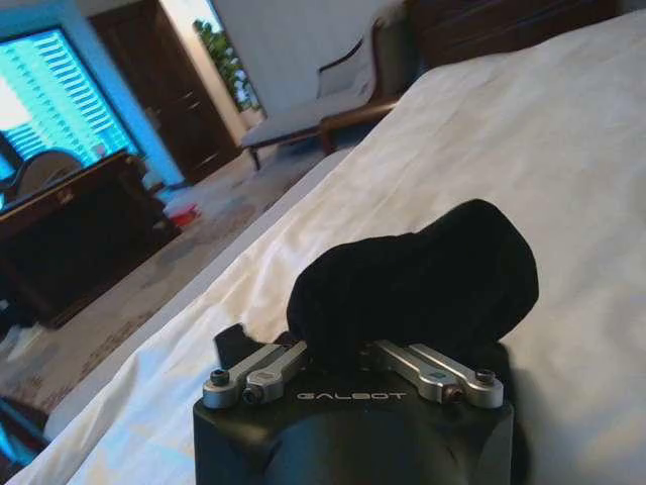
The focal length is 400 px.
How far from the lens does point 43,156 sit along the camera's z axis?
3888 millimetres

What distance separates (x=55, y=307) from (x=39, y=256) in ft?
1.204

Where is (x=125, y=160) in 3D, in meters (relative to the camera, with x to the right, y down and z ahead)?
(-1.474, -0.654, 3.001)

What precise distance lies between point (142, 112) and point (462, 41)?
3383mm

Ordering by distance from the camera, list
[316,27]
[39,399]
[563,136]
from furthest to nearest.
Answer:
1. [316,27]
2. [39,399]
3. [563,136]

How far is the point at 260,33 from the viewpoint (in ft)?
12.984

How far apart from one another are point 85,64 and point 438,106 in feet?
15.322

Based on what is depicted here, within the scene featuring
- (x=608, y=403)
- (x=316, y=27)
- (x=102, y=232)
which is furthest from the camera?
(x=316, y=27)

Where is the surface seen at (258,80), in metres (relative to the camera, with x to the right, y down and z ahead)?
(-0.655, -1.807, 4.305)

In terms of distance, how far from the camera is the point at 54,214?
2.776 meters

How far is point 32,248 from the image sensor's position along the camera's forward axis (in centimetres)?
264.6

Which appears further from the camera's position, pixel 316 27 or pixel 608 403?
pixel 316 27

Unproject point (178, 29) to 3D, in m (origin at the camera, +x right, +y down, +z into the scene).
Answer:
(-1.651, -2.535, 4.602)

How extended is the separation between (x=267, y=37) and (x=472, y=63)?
3.204 m

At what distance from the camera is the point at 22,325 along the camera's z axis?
2.816 meters

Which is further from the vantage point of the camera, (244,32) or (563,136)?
(244,32)

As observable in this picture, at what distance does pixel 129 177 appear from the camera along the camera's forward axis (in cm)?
326.7

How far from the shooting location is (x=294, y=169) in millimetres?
3576

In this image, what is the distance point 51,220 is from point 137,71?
2.322m

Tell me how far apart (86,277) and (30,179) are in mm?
1640

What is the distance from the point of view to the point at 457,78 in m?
1.217

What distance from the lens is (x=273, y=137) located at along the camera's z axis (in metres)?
3.693
